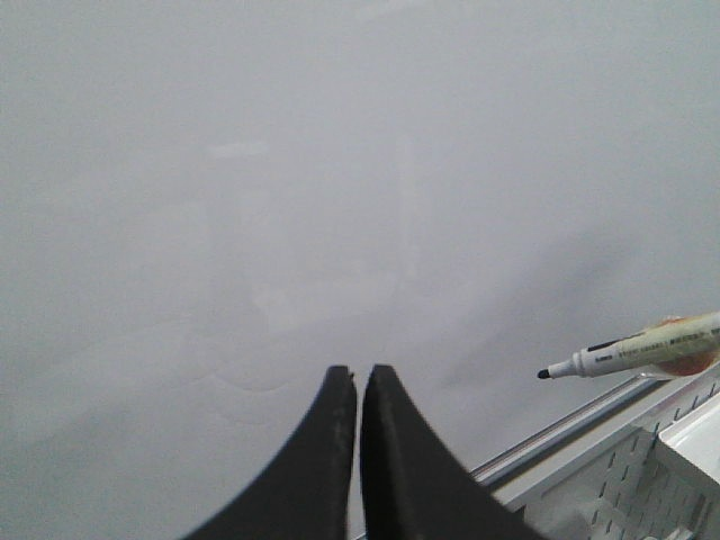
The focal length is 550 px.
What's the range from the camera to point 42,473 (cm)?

Approximately 21.3 cm

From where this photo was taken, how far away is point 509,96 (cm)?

Approximately 27.6 cm

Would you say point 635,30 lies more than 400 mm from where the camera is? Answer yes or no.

No

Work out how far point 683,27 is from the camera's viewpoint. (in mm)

Approximately 341 mm

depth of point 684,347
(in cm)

Approximately 26.8 cm

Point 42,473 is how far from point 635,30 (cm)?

Approximately 35.9 cm

